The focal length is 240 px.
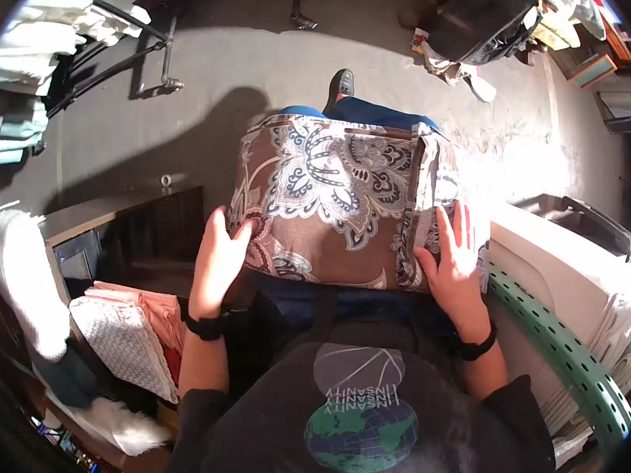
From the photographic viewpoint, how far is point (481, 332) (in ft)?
0.904

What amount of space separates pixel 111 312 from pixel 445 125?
141.0 centimetres

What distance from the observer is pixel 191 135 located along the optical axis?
1.021 m

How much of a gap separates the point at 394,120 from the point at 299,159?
0.885ft

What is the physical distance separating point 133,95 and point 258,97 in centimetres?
85.5

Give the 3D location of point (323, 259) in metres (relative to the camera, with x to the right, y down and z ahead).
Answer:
(0.012, 0.034, 0.356)

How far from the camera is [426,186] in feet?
1.086

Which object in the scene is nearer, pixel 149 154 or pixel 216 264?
pixel 216 264

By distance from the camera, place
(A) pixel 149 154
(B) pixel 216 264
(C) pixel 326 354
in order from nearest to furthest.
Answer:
(C) pixel 326 354 < (B) pixel 216 264 < (A) pixel 149 154

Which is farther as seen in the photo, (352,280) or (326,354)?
(352,280)

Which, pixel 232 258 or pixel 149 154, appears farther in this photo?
pixel 149 154

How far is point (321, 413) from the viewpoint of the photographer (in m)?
0.221

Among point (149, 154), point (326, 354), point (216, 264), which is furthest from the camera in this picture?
point (149, 154)

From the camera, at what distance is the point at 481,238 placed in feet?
1.249

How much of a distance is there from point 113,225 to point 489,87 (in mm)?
1789

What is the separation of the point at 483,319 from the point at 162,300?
545 millimetres

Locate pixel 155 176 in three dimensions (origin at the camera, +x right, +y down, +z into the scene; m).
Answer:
(-0.874, -0.323, 1.089)

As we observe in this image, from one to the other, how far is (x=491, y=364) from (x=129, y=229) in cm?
92.0

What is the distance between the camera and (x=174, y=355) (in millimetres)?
372

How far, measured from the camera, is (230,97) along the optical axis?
0.966 metres

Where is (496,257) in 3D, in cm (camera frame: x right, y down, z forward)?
(42.2, 5.2, 44.8)

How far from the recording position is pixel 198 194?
1.054 metres

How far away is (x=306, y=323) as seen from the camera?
36.7cm
